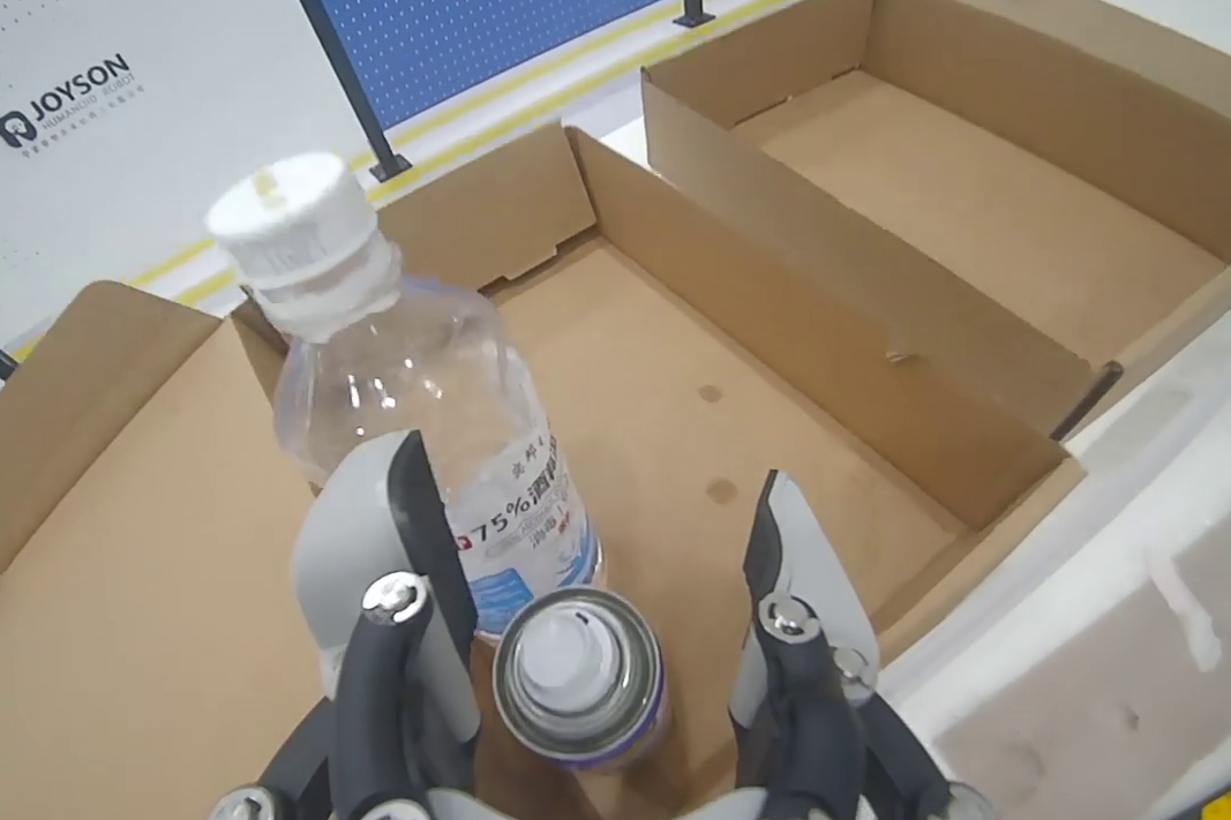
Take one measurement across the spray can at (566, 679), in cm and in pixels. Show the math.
True size ≈ 4.3 cm
Opposite edges: (491, 685), (665, 672)
Size in the image = √((665 - 491)² + (685 - 672)²) = 174 px
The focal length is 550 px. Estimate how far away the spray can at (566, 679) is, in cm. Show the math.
Distance from the camera = focal length × true size / size in the image = 550 × 4.3 / 174 = 13.6 cm
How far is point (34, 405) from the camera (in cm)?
26.1
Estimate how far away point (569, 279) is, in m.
0.346
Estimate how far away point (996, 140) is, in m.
0.360
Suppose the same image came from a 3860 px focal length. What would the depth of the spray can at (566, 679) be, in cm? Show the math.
Distance from the camera = focal length × true size / size in the image = 3860 × 4.3 / 174 = 95.4 cm
